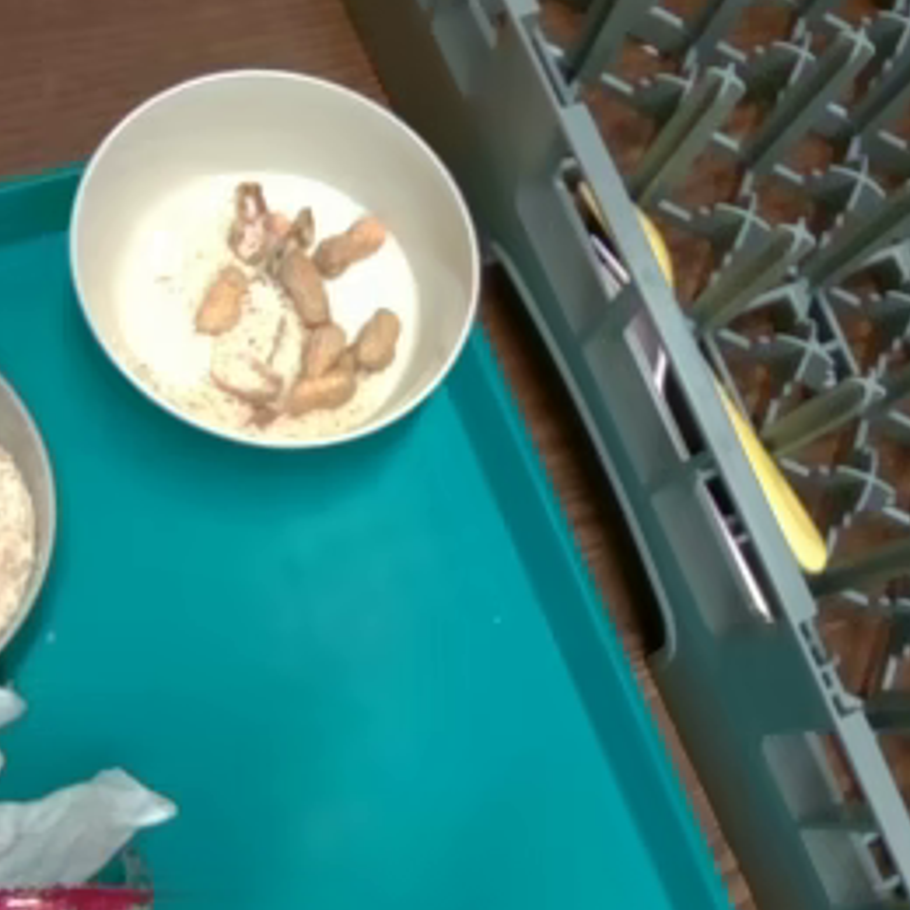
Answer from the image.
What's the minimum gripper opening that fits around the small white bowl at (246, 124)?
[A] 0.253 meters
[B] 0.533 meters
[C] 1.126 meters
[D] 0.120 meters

[D] 0.120 meters

